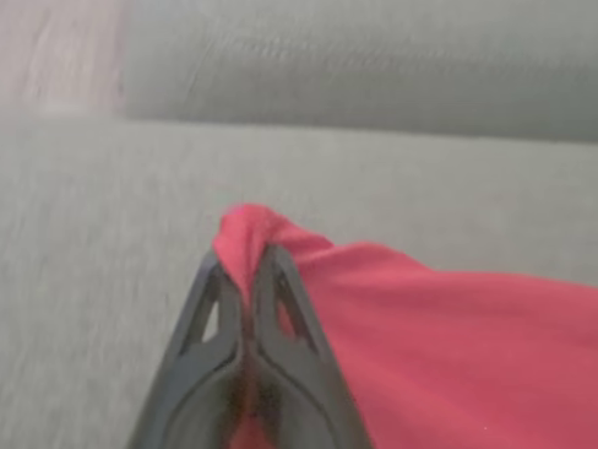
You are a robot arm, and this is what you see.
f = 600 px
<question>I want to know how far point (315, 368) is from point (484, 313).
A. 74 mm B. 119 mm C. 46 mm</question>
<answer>B.</answer>
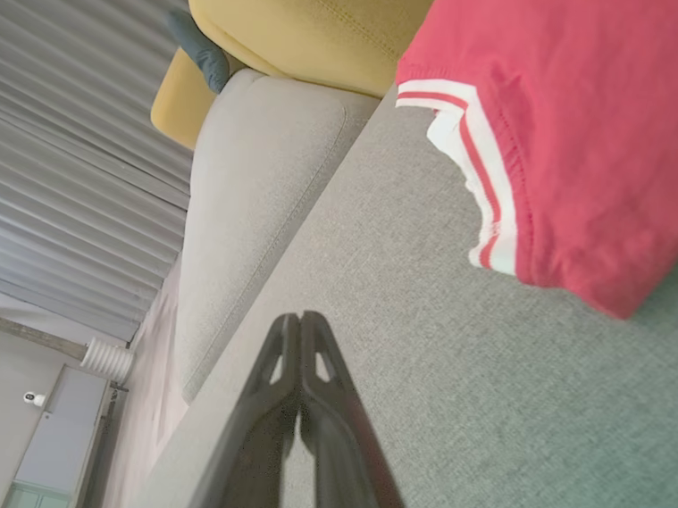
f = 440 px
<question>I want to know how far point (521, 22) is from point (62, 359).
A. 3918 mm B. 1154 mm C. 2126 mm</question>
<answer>A.</answer>
